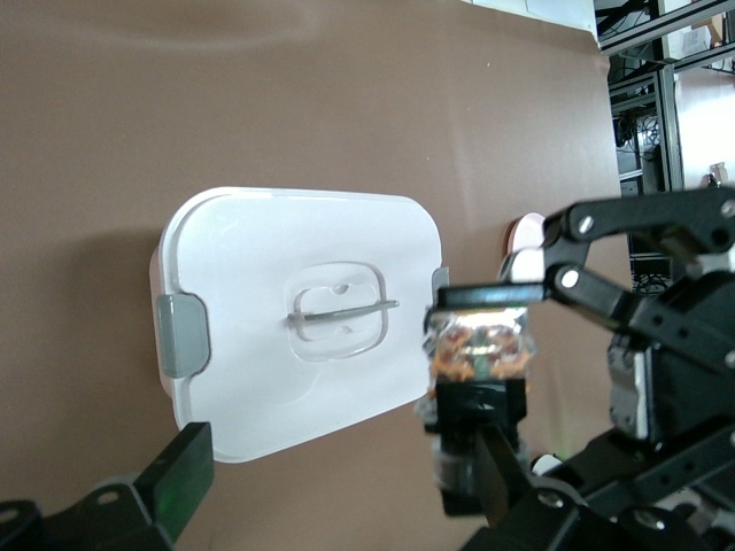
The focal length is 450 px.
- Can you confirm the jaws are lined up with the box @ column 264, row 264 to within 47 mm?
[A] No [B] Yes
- A
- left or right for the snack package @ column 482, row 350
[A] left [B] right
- B
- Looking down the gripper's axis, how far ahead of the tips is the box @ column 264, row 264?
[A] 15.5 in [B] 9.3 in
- B
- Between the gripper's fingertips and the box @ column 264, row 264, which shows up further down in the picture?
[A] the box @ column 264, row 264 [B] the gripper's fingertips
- B
